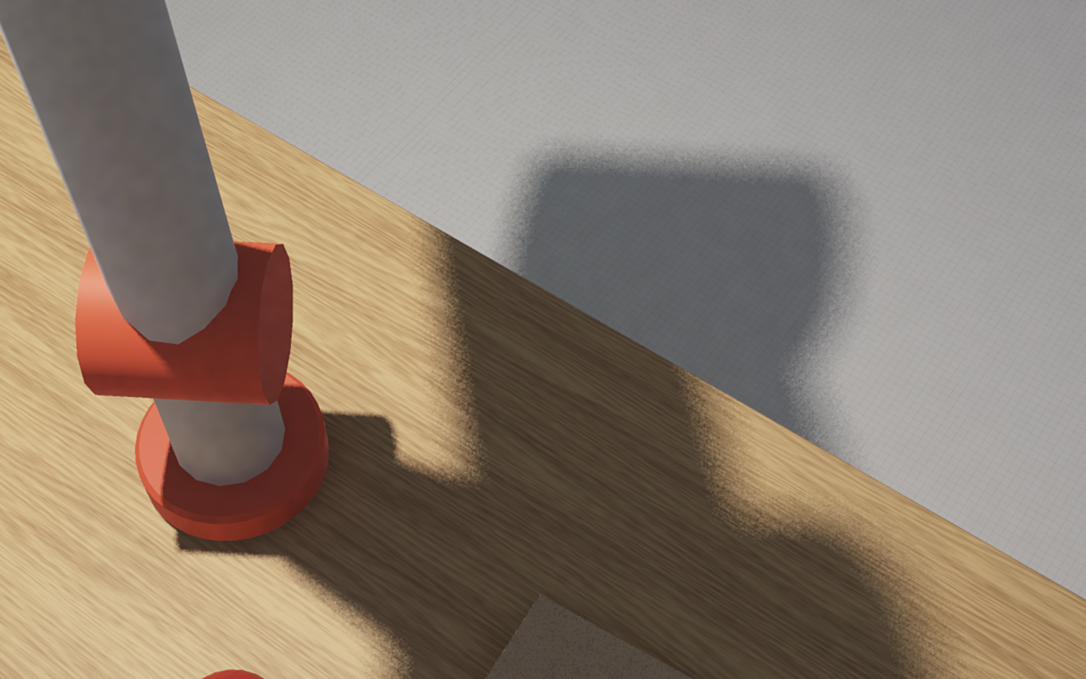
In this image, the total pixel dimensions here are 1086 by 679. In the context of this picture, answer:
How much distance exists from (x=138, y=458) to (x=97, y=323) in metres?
0.20

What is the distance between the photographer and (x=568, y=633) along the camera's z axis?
1082 mm

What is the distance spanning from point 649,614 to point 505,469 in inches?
6.27

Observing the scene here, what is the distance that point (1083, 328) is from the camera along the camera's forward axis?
2035 millimetres

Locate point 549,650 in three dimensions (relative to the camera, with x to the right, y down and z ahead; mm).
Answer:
(4, 216, 1075)

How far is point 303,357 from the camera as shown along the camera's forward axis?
1.24m

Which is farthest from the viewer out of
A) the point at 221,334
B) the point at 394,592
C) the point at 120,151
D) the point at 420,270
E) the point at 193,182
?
the point at 420,270

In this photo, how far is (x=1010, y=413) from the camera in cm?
196.2

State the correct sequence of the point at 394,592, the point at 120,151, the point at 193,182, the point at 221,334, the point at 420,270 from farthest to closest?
1. the point at 420,270
2. the point at 394,592
3. the point at 221,334
4. the point at 193,182
5. the point at 120,151

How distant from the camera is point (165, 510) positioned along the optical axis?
113.2cm

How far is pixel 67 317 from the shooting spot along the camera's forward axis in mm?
1262

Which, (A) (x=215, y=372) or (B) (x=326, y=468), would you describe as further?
(B) (x=326, y=468)

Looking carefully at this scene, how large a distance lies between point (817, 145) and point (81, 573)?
1379mm

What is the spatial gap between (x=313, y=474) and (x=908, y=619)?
0.45 metres

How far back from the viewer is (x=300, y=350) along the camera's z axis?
1.24 meters

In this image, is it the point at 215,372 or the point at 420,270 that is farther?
the point at 420,270

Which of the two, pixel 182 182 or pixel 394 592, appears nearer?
pixel 182 182

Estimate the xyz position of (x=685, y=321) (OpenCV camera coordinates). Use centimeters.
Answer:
(18.8, -2.4, 204.3)

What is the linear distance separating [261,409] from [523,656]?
0.25 meters

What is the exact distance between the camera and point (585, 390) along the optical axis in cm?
122.1

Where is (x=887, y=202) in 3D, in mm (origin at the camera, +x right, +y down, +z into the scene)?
(480, -191, 2155)

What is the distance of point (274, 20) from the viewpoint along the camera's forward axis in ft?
7.73

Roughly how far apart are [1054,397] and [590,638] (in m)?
1.10
